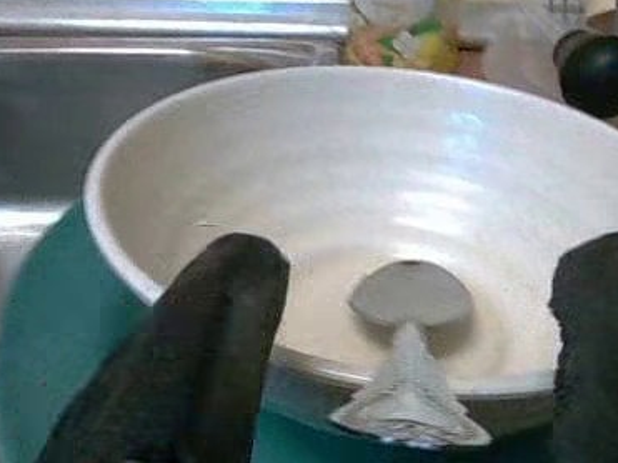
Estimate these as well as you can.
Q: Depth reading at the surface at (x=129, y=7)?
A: ~0.568 metres.
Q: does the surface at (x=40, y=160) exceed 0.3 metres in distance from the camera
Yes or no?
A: Yes.
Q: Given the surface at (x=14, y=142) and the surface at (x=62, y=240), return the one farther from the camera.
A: The surface at (x=14, y=142).
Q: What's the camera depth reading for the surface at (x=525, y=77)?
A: ~0.423 metres.
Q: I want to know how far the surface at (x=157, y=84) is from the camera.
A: ~0.522 metres.
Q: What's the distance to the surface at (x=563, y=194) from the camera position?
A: ~0.215 metres.
